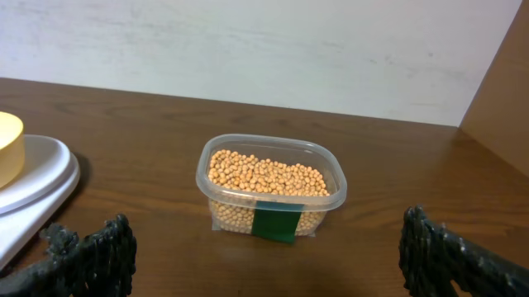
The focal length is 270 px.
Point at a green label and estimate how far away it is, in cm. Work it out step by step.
Position in the image: (274, 225)
Edge pixels: (254, 216), (297, 224)
Size in the image = √((297 − 254)² + (224 − 216)²) = 44 px
Physical size ≈ 4.5 cm
Depth = focal length × physical size ÷ size in the image = 270 × 4.5 ÷ 44 = 27.6 cm
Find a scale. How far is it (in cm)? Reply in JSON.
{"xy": [35, 193], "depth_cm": 26.9}
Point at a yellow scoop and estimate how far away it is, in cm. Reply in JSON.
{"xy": [11, 126], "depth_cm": 27.5}
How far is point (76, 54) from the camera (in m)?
0.546
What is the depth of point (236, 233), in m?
0.299
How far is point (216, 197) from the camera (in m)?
0.251
